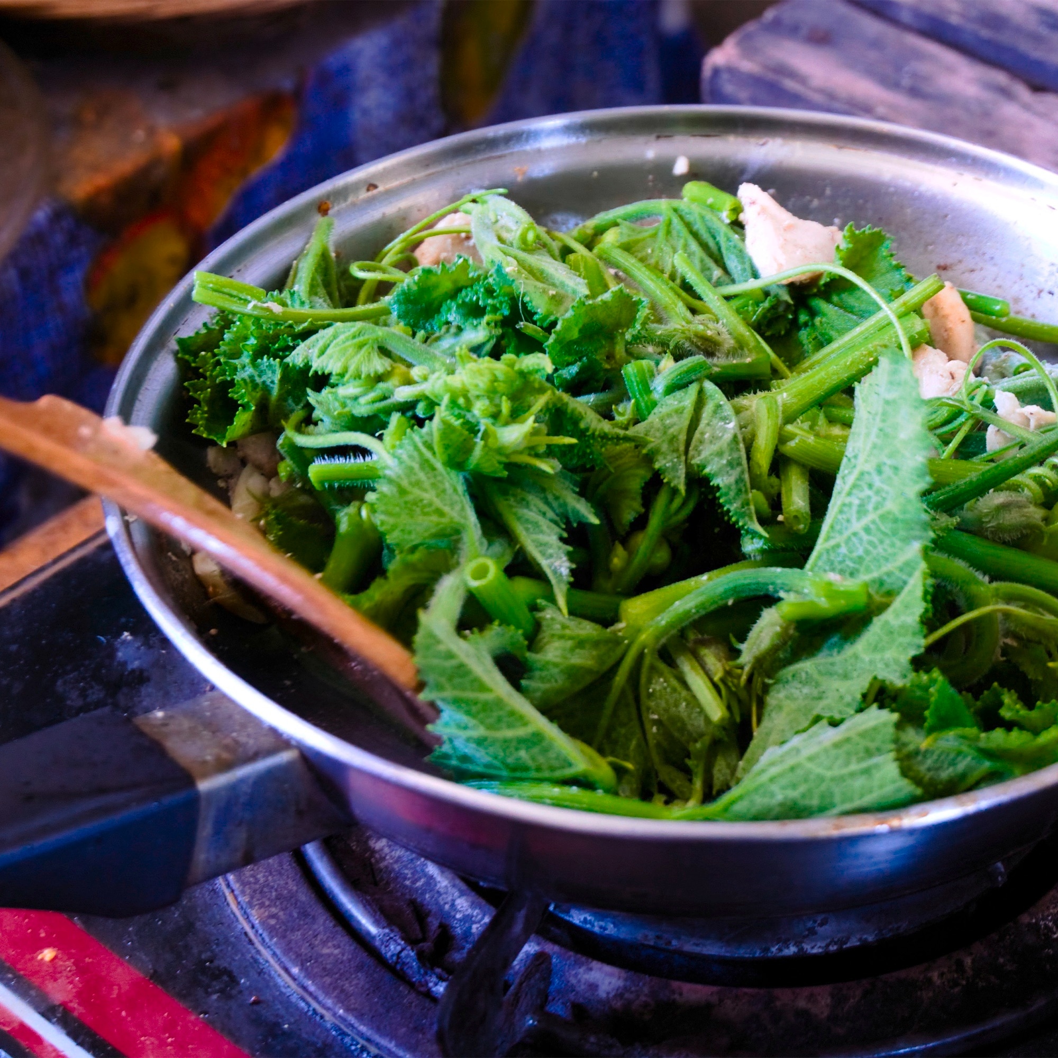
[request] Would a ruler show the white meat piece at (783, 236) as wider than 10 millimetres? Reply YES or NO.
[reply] YES
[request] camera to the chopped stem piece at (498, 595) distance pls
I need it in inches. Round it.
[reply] It's roughly 14 inches from the lens.
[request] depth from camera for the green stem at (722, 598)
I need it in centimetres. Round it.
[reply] It's roughly 37 centimetres from the lens.
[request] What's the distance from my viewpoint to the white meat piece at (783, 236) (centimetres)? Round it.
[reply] Looks like 46 centimetres.
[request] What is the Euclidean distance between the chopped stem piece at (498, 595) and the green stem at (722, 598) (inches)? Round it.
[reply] Roughly 2 inches.
